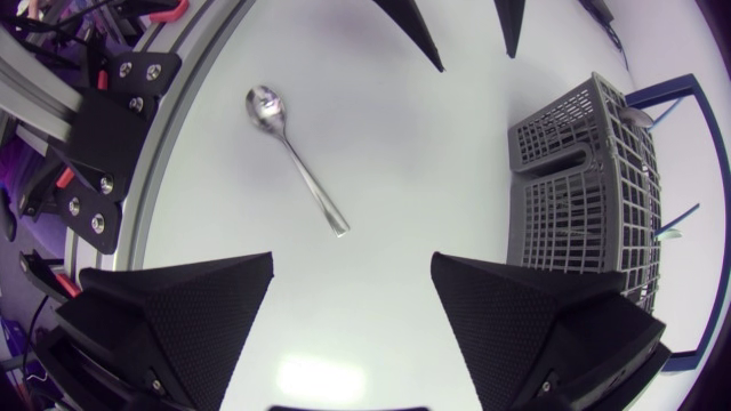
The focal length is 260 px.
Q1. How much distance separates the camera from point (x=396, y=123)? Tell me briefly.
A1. Measured from the camera, point (x=396, y=123) is 207 millimeters away.

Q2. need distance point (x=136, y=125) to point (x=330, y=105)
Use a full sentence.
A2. In the real scene, point (x=136, y=125) and point (x=330, y=105) are separated by 151 millimeters, point to point.

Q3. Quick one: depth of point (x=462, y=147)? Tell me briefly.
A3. The range from the camera to point (x=462, y=147) is 214 millimeters.

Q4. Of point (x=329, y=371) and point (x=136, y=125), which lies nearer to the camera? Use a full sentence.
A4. Comparing point (x=329, y=371) and point (x=136, y=125), the smaller distance from the camera belongs to point (x=136, y=125).

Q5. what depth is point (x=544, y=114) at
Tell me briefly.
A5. The distance between the lens and point (x=544, y=114) is 174 millimeters.

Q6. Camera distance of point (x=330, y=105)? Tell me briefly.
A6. The camera is separated from point (x=330, y=105) by 201 millimeters.

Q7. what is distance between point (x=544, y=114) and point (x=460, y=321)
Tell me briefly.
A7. Between point (x=544, y=114) and point (x=460, y=321), the distance is 196 millimeters.

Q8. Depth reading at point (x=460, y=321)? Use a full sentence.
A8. From the look of it, point (x=460, y=321) is 76 millimeters from the camera.

